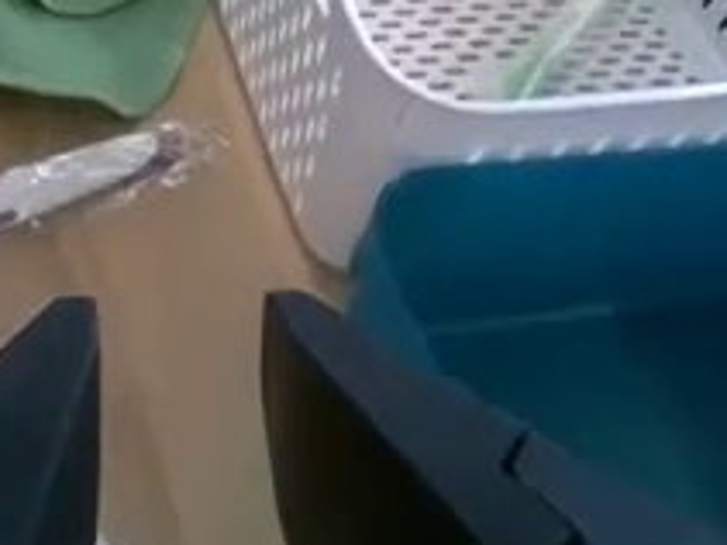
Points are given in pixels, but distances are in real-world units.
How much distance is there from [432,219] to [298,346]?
184 mm

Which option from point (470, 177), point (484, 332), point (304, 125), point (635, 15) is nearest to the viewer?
point (470, 177)

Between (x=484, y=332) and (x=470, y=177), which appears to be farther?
(x=484, y=332)

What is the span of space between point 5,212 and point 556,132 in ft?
0.458

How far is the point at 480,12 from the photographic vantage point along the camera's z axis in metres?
0.397

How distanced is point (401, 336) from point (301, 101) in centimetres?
8.3

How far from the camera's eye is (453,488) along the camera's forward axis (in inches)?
2.83

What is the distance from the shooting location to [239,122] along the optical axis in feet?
1.103

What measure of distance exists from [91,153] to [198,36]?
0.064 meters

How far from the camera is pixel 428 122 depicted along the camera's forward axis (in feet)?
0.830

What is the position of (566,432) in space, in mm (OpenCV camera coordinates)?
(49, 40, 313)

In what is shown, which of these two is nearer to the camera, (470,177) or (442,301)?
(470,177)

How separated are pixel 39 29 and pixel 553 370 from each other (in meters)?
0.175

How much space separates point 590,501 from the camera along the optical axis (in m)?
0.072

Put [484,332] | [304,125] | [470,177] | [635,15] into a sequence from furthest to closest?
[635,15]
[484,332]
[304,125]
[470,177]

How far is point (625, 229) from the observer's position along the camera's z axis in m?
0.310

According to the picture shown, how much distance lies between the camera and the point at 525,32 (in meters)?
0.396

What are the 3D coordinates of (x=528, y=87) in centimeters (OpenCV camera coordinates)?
(5.0, -5.9, 36.9)

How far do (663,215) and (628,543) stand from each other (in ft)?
0.826

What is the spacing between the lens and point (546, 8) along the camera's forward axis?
0.406 m

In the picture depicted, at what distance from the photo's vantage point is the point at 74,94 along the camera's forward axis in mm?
313

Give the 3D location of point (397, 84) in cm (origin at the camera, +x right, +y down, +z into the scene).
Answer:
(0.7, -4.1, 24.7)
